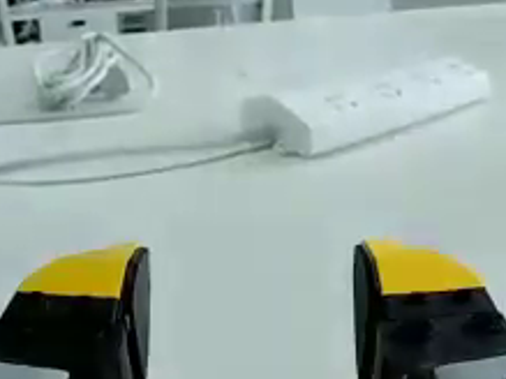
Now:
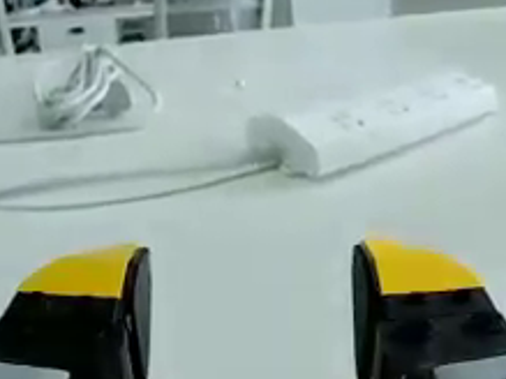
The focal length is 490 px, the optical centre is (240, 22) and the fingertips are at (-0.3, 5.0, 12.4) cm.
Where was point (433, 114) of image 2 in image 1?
[426, 98]
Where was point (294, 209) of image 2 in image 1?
[289, 187]
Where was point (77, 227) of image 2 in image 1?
[74, 200]
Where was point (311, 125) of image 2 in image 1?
[305, 105]
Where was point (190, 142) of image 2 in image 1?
[187, 124]
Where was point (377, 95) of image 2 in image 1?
[371, 79]
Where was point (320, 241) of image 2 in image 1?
[315, 220]
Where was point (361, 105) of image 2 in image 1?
[355, 87]
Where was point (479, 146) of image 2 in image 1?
[474, 131]
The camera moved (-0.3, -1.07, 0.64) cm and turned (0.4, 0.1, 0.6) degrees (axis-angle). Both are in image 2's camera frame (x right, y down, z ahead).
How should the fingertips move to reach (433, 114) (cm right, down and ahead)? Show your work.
In image 1: (426, 98)
Lens distortion: too large to triangulate
Estimated depth ≈ 34.1 cm
Right of the camera ≈ 14.3 cm
Down from the camera ≈ 6.8 cm
From the fingertips = (right, down, depth) − fingertips = (14.3, 6.8, 34.1) − (-0.3, 5.0, 12.4) = (14.6, 1.8, 21.7) cm
Is that point where the fingertips would close? no
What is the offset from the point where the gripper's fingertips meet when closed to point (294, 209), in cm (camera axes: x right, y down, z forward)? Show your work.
In image 1: (289, 187)
Lens distortion: too large to triangulate
Estimated depth ≈ 26.4 cm
Right of the camera ≈ 3.1 cm
Down from the camera ≈ 10.6 cm
From the fingertips = (right, down, depth) − fingertips = (3.1, 10.6, 26.4) − (-0.3, 5.0, 12.4) = (3.4, 5.6, 14.0) cm
Is that point where the fingertips would close? no
